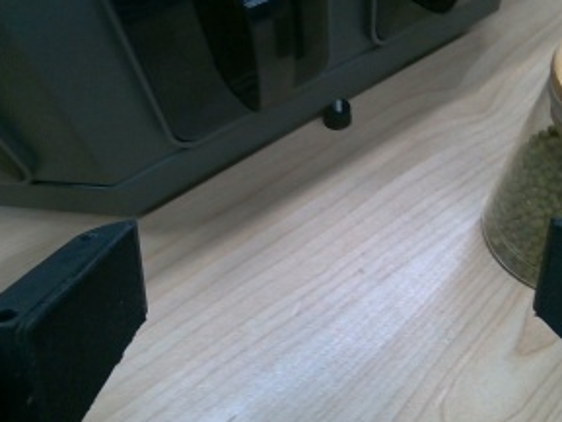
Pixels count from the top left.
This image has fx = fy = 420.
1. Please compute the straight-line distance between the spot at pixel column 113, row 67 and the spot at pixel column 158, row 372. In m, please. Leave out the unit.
0.115
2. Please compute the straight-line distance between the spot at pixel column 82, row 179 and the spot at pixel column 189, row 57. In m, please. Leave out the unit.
0.065
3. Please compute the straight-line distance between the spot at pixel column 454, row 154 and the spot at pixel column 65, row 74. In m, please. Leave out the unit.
0.183
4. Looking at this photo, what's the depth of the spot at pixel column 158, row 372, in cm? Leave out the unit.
16.8
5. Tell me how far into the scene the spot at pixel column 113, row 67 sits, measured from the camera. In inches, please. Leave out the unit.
5.4
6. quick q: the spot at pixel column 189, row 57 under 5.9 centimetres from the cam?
No
